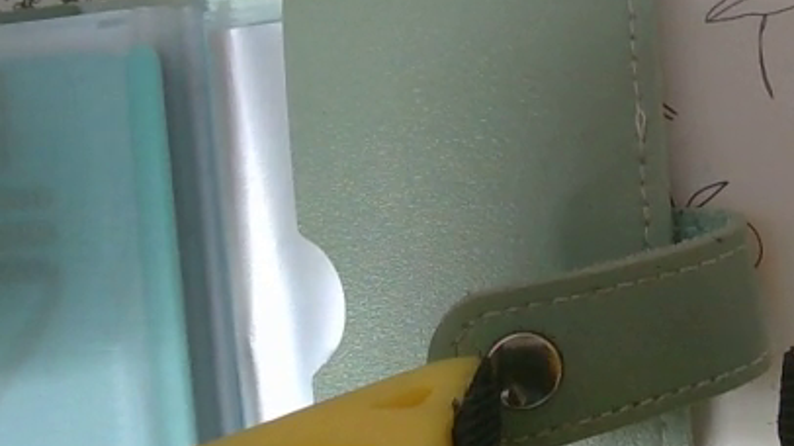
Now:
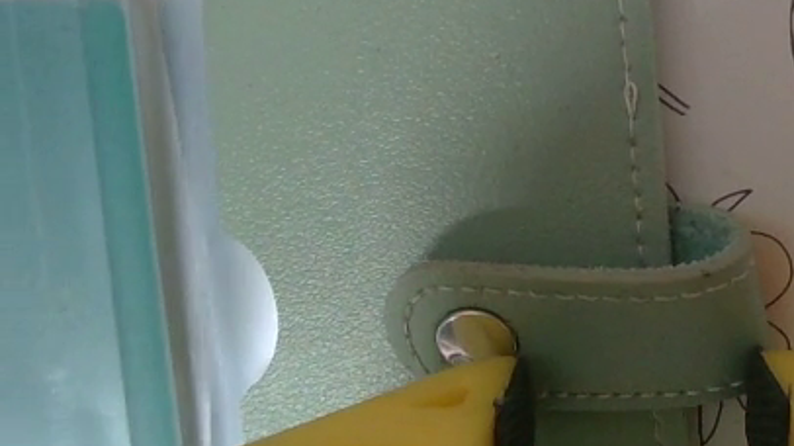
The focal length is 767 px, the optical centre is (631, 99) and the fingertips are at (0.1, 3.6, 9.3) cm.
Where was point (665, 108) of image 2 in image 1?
[663, 121]
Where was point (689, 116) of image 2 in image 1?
[676, 121]
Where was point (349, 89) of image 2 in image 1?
[407, 116]
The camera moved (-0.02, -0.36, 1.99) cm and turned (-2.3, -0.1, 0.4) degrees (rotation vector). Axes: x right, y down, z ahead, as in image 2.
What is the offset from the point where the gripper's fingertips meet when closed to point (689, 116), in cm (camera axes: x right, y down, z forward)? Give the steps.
In image 1: (676, 121)
Lens distortion: small
Without the rotation = (676, 121) rotated by (2.3, 0.1, -0.4) degrees = (677, 90)
Disparity in y = 90 − 116 = -26 px
Pixels from centre = 90 − 99 = -9 px
Depth = (focal length × move down − pixels from centre × move ahead) / disparity = (767 × (-0.36) − (-9) × 1.99) / (-26) = (-276.12 − (-17.91)) / (-26) = -258.21 / (-26) = 9.9 cm
Right of the camera = (x − centre x) × depth / focal length = (689 − 631) × 9.9 / 767 = 0.7 cm
Down from the camera = (y − centre y) × depth / focal length = (116 − 99) × 9.9 / 767 = 0.2 cm
From the fingertips = (right, down, depth) − fingertips = (0.7, 0.2, 9.9) − (0.1, 3.6, 9.3) = (0.6, -3.4, 0.6) cm
Between the fingers? no
